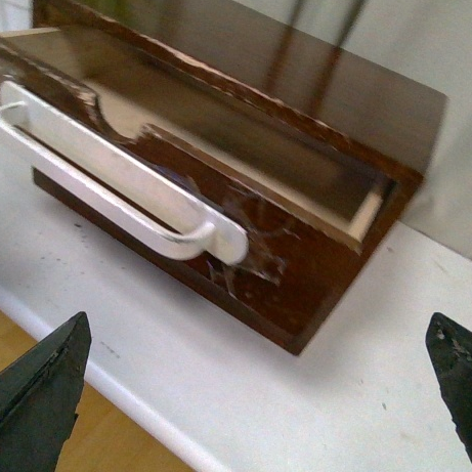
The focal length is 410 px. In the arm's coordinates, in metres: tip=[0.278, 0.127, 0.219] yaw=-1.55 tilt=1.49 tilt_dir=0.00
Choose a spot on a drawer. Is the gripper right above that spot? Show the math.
Drawer: pixel (310, 282)
Spot straight below the gripper: below the image
Offset right in the image ≈ 0.063 m
Offset up in the image ≈ 0.101 m
Image right, in the arm's axes = (cos(yaw), sin(yaw)) = (cos(-1.55), sin(-1.55)) = (0.021, -1.000)
Image up, in the arm's axes = (-sin(yaw), cos(yaw)) = (1.000, 0.021)
Move = offset right × image right + offset up × image up = 0.063 × (0.021, -1.000) + 0.101 × (1.000, 0.021) = (0.102, -0.061) m
Target = tip + move = (0.278, 0.127) + (0.102, -0.061) = (0.380, 0.066) m
Length of the move = √(0.102² + (-0.061)²) = 0.119 m
Lined up (within 0.02 m)? 0.119 ≥ 0.02, so no
